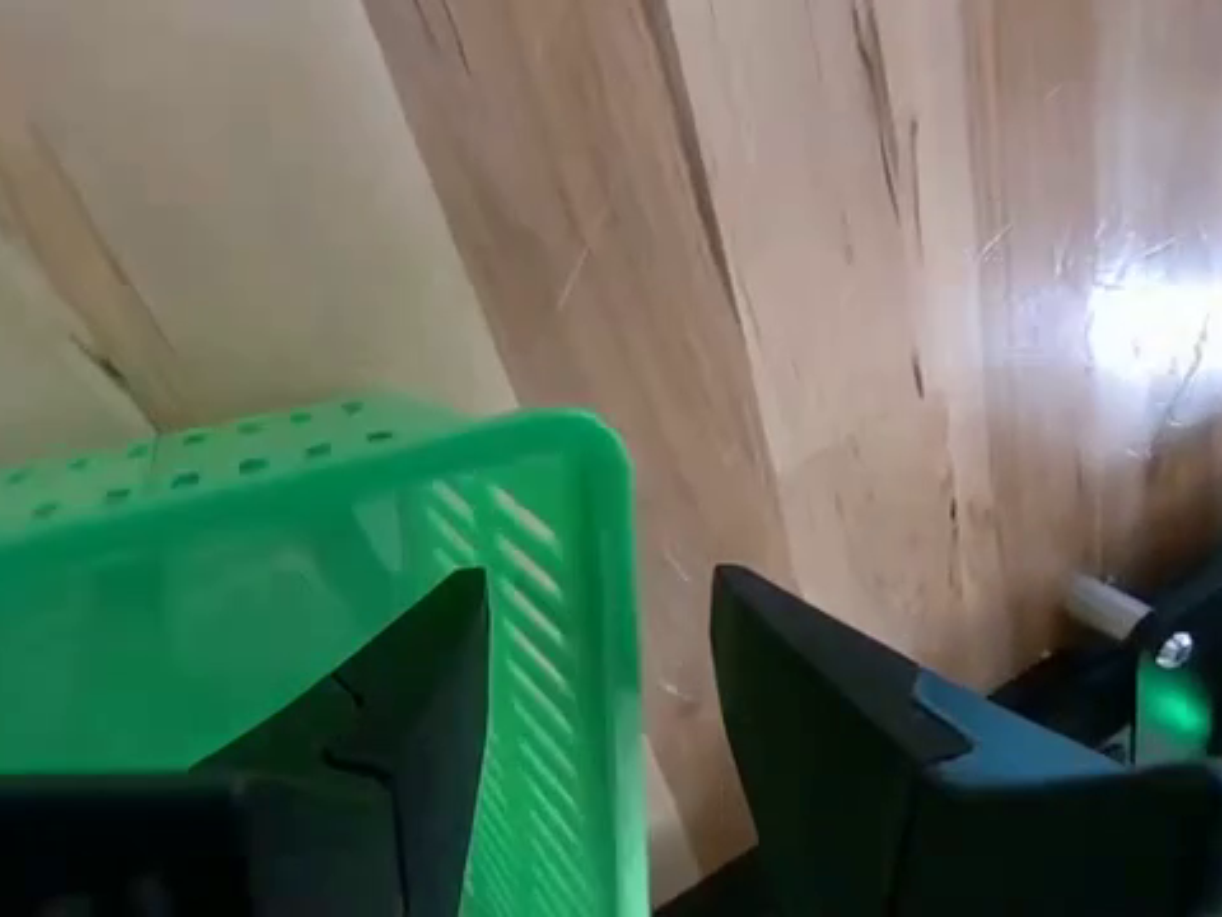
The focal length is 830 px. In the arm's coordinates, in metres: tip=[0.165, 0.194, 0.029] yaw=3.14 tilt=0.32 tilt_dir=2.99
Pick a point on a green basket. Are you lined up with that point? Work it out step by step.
Green basket: at (47, 615)
Where the gripper would land: (512, 477)
Error right in the image: about -0.075 m
Error up in the image: about -0.009 m
Image right, in the arm's axes = (cos(yaw), sin(yaw)) = (cos(3.14), sin(3.14)) = (-1.000, 0.002)
Image up, in the arm's axes = (-sin(yaw), cos(yaw)) = (-0.002, -1.000)
Move = error right * image right + error up * image up = -0.075 * (-1.000, 0.002) + (-0.009) * (-0.002, -1.000) = (0.075, 0.009) m
New position = tip + move = (0.165, 0.194) + (0.075, 0.009) = (0.240, 0.203) m
Length of the move = sqrt(0.075^2 + 0.009^2) = 0.076 m
Lined up (within 0.02 m)? 0.076 >= 0.02, so no
